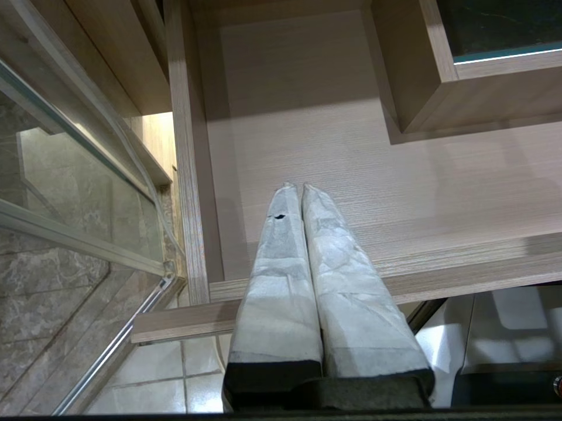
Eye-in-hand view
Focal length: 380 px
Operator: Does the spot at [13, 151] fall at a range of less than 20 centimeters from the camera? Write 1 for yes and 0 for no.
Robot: 0
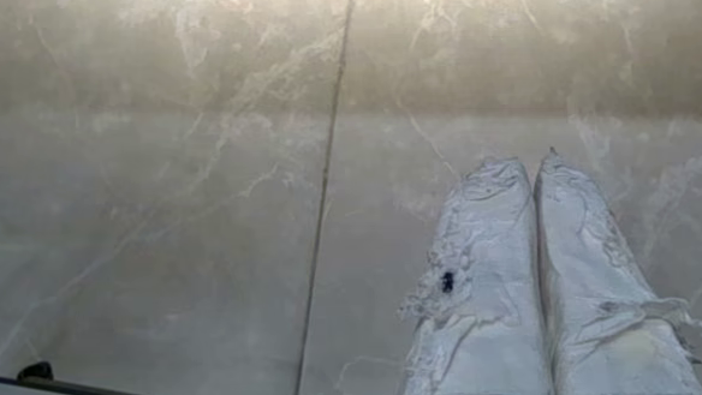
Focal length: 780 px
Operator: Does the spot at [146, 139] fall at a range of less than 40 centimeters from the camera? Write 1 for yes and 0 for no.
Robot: 0
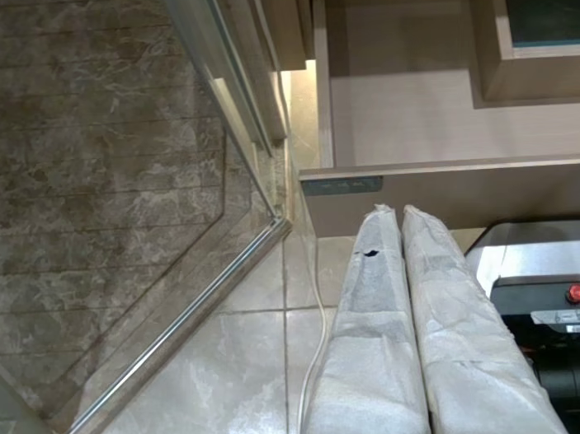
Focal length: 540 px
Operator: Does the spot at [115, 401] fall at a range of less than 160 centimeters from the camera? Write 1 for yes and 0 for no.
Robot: 1
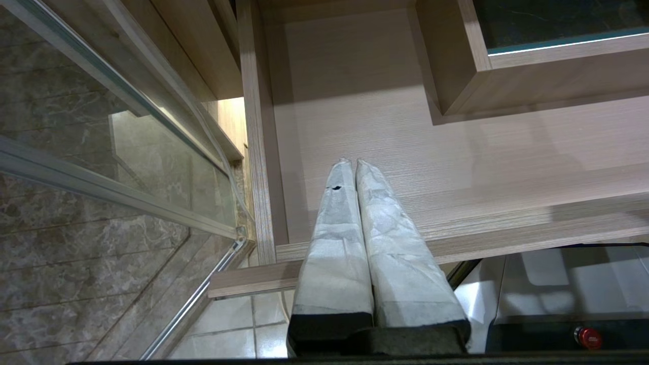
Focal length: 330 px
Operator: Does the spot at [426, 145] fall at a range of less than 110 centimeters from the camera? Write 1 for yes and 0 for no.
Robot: 1
